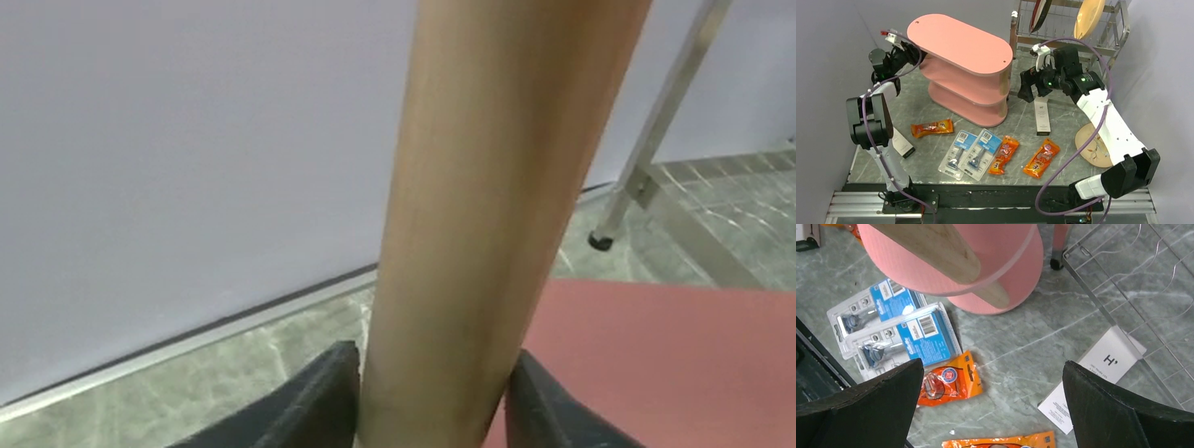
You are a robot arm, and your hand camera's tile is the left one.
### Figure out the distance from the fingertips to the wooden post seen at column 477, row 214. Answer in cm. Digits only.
6.4

